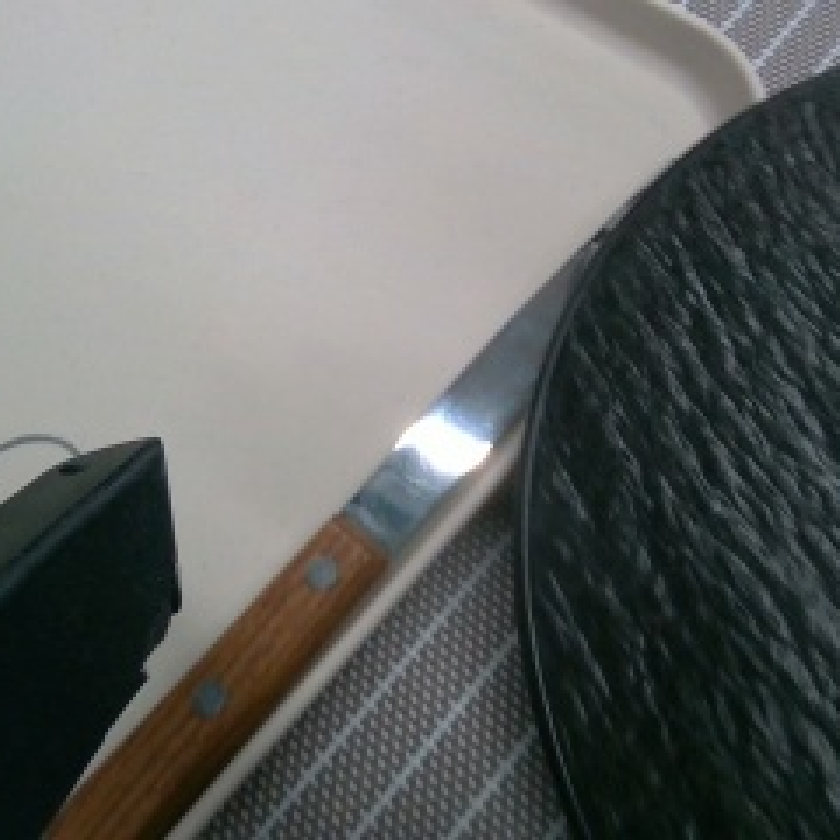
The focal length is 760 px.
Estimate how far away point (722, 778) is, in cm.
11.6
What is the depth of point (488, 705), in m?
0.138
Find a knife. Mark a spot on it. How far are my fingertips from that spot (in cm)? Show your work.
Where the fingertips would meet: at (531, 463), depth ≈ 11.2 cm
Knife: at (148, 778), depth ≈ 12.3 cm
Forward = object depth - fingertip depth = 12.3 - 11.2 = 1.1 cm
Right of the fingertips ≈ -6.1 cm
Down from the fingertips ≈ 5.2 cm
Straight-line distance = sqrt(forward^2 + right^2 + down^2) = sqrt(1.1^2 + (-6.1)^2 + 5.2^2) = 8.1 cm
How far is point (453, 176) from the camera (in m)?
0.177
